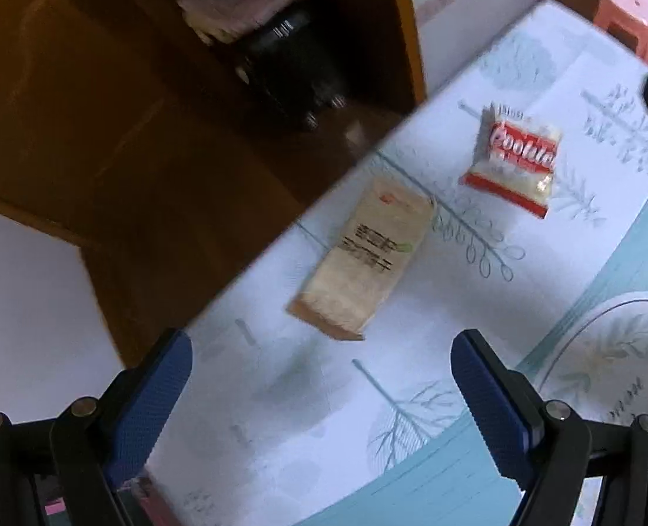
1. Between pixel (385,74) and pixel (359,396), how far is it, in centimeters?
Looks like 90.3 cm.
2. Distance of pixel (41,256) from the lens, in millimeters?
Estimated at 983 mm.
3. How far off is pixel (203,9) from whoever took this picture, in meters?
0.740 m from the camera.
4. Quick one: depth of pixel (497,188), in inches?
Looks like 9.9 in.
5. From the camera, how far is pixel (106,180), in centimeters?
115.8 cm or so.
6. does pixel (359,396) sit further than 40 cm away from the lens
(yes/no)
no
